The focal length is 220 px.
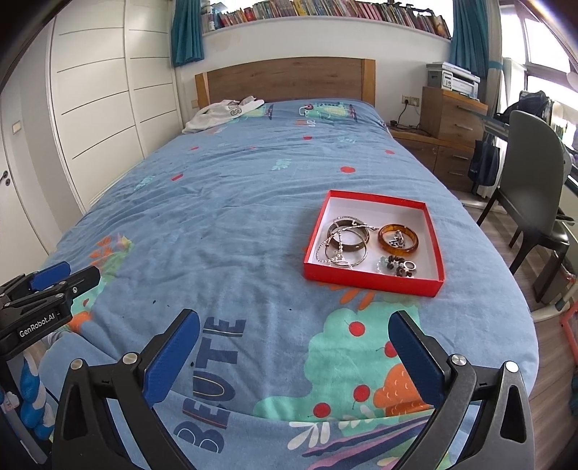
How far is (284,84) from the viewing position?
1493 mm

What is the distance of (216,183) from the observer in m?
0.569

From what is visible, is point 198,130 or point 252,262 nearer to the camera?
point 252,262

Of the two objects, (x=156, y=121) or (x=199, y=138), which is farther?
(x=156, y=121)

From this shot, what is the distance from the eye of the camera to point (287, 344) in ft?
0.823

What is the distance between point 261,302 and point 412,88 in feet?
6.923

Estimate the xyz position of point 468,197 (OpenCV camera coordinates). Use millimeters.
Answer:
(1499, -423, 1451)

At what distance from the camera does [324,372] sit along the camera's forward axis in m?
0.222

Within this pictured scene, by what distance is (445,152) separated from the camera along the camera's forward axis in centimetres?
135.3

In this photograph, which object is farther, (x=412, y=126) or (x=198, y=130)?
(x=412, y=126)

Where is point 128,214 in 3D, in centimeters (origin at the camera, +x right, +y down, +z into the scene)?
(-47.0, -9.0, 50.2)

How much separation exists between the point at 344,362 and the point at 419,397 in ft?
0.332

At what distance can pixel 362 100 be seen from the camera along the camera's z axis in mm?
1494

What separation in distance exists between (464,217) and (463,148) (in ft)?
4.855

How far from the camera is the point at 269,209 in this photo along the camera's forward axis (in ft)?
1.495

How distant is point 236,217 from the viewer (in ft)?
1.449

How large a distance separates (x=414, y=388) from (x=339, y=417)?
90mm

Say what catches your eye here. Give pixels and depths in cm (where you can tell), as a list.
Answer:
- wooden headboard (285, 80): 146.9 cm
- ring (406, 265)
- white garment (220, 112): 133.5 cm
- printer (444, 79)
- shallow red box (372, 284): 29.1 cm
- amber bangle (397, 240)
